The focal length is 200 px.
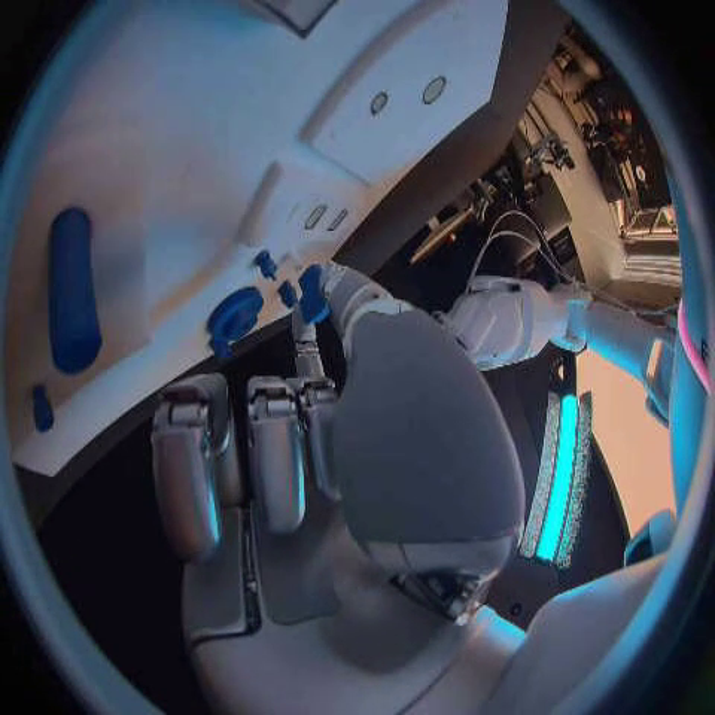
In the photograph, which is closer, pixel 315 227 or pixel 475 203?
pixel 315 227

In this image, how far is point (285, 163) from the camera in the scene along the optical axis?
0.088 metres

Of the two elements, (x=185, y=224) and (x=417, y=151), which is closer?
(x=185, y=224)

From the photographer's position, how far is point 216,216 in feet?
0.273

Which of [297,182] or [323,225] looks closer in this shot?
[297,182]

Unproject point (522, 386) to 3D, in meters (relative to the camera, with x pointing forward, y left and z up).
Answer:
(1.701, -1.830, -0.252)

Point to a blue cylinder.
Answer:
(70, 288)

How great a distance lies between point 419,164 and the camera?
0.189 m

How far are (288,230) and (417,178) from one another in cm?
19.9

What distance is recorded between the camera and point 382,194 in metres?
0.200

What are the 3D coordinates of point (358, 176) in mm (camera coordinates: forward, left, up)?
(139, -5, 118)

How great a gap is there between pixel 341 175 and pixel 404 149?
6.9 centimetres

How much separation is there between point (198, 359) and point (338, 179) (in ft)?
0.712

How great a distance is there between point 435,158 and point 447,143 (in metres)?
0.023

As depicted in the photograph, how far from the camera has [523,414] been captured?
1.481 metres

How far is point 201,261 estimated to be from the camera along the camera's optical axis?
10.0 cm

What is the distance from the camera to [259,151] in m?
0.071

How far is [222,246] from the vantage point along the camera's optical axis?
0.348 ft
